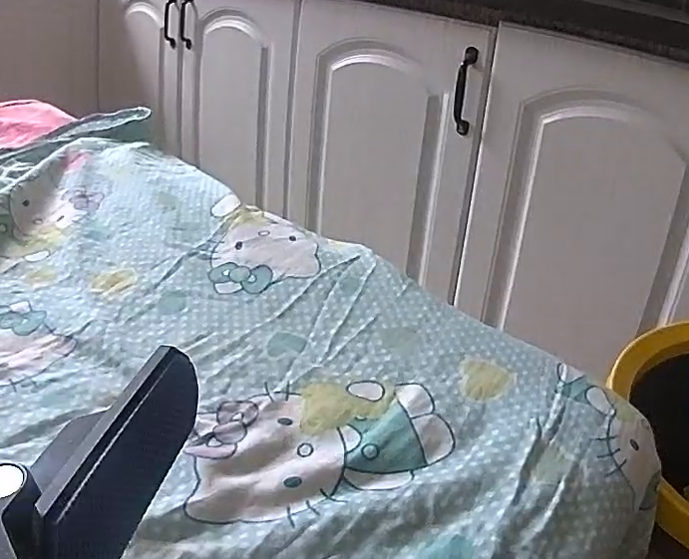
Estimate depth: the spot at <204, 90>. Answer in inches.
50.6 inches.
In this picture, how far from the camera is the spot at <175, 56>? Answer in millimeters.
1322 millimeters.
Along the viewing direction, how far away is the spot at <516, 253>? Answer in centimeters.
88.5 centimeters.
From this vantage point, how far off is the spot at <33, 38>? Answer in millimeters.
1411 millimeters.
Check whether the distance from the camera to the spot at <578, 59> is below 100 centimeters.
Yes.
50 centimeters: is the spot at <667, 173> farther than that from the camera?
Yes.
